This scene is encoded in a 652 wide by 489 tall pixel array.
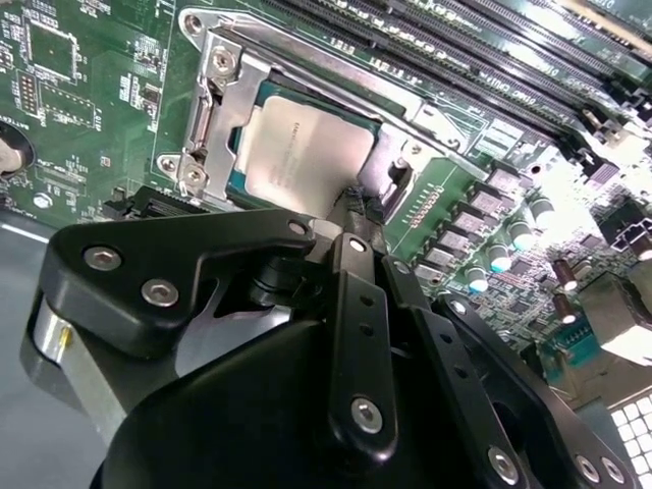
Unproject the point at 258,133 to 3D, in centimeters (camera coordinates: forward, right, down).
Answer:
(14.0, -2.3, -3.8)

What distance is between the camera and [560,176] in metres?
0.145

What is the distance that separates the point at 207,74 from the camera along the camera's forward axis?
0.131 m

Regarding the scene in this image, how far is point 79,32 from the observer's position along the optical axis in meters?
0.132

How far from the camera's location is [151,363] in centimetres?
7.1

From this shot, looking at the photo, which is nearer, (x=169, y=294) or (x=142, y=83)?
(x=169, y=294)

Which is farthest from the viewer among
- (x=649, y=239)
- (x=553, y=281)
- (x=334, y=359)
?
(x=553, y=281)

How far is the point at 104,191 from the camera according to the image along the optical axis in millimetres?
175

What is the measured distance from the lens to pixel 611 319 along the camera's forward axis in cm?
16.0

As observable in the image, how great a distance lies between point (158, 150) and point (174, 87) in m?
0.028

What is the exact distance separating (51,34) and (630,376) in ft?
0.842

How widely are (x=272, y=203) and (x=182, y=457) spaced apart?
115 mm

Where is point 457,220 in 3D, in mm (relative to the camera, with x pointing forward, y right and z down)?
(155, 51, -8)

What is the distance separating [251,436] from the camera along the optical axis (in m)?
0.060

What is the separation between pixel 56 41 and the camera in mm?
135

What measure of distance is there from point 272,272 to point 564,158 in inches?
3.88

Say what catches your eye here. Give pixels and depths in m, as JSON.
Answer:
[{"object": "green circuit board", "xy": [92, 112], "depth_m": 0.151}, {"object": "small flat square cpu", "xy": [301, 147], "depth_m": 0.141}]

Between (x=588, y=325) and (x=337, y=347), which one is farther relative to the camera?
(x=588, y=325)
